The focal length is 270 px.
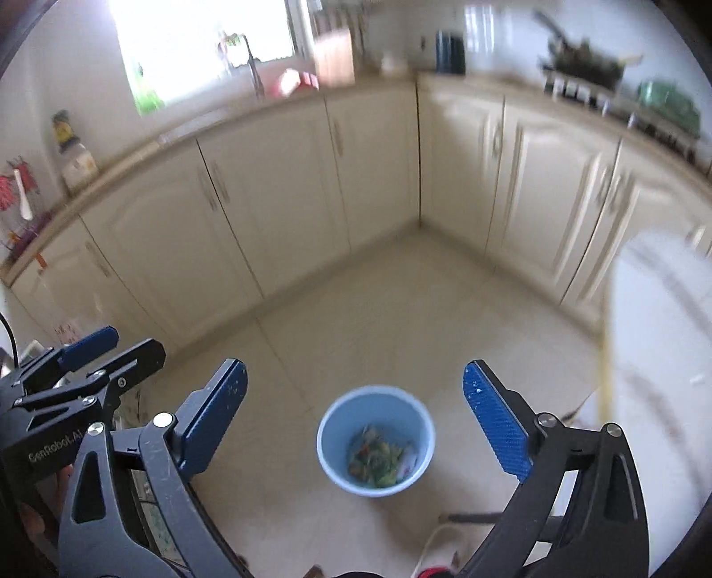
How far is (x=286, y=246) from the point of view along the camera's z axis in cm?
102.5

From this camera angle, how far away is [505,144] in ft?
2.32

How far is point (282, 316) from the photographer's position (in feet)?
3.53

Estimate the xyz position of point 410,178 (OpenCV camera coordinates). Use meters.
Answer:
(0.261, -0.493, 1.159)

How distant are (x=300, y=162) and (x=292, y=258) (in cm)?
38.3

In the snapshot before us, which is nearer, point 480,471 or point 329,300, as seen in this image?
point 480,471

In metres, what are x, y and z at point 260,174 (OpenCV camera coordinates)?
(-0.297, -0.363, 0.801)

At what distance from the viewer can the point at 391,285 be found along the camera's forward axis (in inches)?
43.89

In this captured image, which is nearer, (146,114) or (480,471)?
(480,471)

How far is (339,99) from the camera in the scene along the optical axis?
30.95 inches

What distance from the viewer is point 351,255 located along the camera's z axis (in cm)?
123.4

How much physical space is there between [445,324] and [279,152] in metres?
0.81

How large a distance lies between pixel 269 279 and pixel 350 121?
68.5cm

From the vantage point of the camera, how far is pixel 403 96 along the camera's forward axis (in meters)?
0.90

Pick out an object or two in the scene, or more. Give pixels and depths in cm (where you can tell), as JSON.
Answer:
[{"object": "tap", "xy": [252, 67], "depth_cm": 87.5}, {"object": "white table", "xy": [663, 338]}, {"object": "dark jar", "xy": [450, 54]}]

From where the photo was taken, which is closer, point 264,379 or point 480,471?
point 480,471

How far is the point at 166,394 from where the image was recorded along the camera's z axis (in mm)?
844

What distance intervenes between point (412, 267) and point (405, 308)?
0.23 meters
